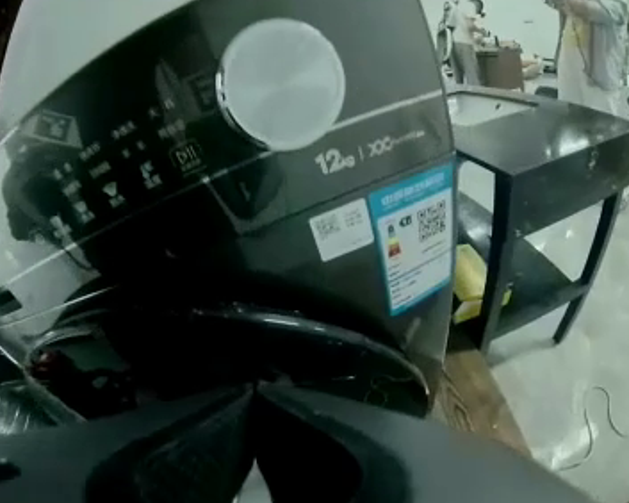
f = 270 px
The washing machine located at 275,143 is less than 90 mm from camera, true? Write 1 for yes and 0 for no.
0
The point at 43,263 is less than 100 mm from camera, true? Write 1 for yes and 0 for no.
0
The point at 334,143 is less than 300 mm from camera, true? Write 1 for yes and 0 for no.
1
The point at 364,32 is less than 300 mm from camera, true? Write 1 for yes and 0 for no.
1
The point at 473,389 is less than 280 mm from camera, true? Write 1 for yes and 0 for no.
0
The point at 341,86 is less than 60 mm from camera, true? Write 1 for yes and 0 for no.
0
